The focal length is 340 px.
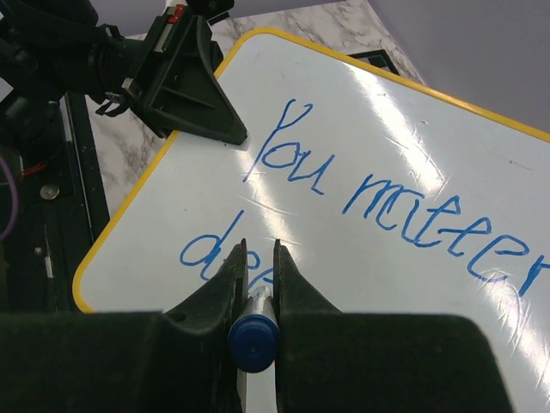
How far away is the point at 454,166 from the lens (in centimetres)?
24.3

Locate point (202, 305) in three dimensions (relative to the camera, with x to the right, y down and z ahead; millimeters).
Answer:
(-19, 24, 84)

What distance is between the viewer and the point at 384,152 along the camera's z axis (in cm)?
25.4

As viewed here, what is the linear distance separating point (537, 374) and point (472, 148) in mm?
149

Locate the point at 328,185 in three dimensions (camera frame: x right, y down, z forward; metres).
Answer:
(0.039, -0.017, 0.254)

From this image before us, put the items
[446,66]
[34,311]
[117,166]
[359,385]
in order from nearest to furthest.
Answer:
[359,385] → [34,311] → [117,166] → [446,66]

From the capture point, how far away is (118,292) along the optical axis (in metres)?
0.252

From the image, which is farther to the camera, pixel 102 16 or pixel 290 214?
pixel 102 16

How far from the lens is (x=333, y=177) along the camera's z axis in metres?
0.256

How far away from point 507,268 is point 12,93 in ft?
1.967

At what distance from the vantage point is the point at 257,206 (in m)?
0.258

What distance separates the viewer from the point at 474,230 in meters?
0.228

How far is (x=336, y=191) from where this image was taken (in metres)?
0.252

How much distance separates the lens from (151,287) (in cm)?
24.9

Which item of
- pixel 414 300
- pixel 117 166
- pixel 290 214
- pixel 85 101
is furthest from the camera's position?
pixel 85 101

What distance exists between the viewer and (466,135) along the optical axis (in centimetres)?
24.7

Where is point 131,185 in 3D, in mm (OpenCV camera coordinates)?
(-256, -40, 591)

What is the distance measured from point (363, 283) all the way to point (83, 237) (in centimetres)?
49.2

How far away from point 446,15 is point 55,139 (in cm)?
77.8

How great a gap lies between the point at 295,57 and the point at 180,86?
0.330 feet

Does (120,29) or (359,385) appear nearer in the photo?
(359,385)

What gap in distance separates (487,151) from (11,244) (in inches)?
25.43
